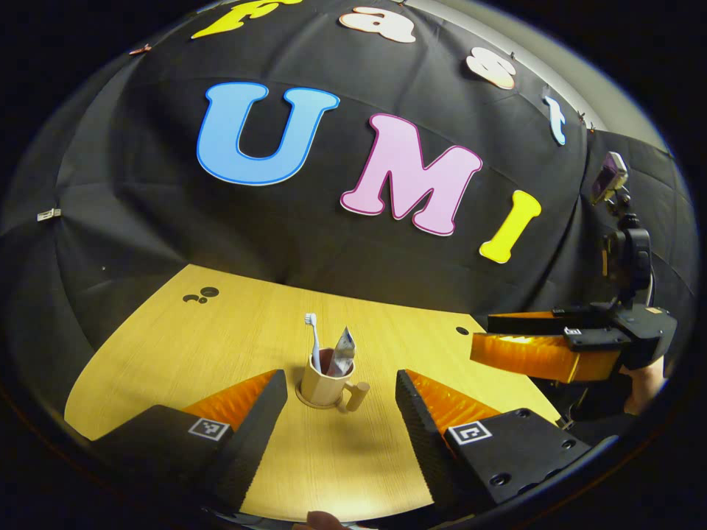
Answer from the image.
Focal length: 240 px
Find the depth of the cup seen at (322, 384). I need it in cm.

31.7 centimeters.

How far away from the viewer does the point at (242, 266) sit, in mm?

669 millimeters.

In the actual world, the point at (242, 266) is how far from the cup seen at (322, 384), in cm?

50.3 centimeters.

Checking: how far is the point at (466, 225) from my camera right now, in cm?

67.4 centimeters.

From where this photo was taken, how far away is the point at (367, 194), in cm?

59.1 centimeters.

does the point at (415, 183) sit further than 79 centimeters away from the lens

Nope.

